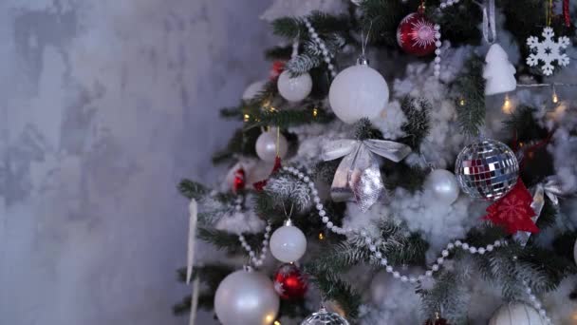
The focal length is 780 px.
Taking depth into account, the silver ribbon bow seen at (361, 168) and pixel (425, 85) are 14.9 cm apart.
Measured from the camera, the silver ribbon bow seen at (361, 168) is 107.1 cm away.
From the lens, the white snowflake ornament seen at (548, 50) is about 106.3 cm away.
As the crow flies, the silver disco ball ornament seen at (487, 169) to the white snowflake ornament seen at (548, 50) is 19.2 cm.
Pixel (576, 220) has a depth from the camera of 107.0 cm.
From pixel (404, 135) to pixel (576, 220) it is 26.0 cm.
Judging by eye, the silver disco ball ornament seen at (487, 169) is 101.6 cm from the camera.
